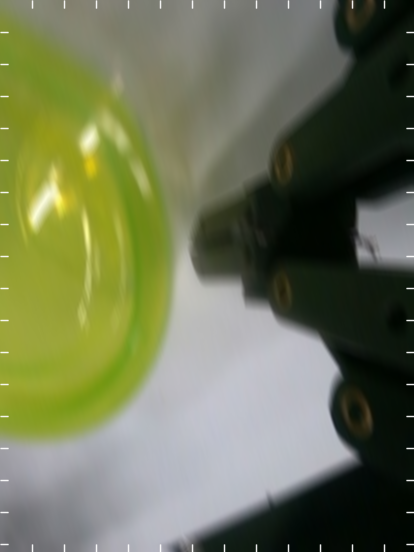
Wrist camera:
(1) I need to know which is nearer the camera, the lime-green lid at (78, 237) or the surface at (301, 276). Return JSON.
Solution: {"estimate": "surface at (301, 276)"}
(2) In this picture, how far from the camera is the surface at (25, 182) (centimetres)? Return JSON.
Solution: {"estimate_cm": 14.5}
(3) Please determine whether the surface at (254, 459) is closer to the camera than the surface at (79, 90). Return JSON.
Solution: {"estimate": false}
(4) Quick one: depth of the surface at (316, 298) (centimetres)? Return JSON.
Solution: {"estimate_cm": 6.3}
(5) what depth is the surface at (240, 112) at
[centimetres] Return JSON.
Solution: {"estimate_cm": 11.6}
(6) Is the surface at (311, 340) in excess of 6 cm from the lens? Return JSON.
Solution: {"estimate": true}
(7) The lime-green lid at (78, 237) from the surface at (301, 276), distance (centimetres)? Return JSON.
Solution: {"estimate_cm": 10.6}
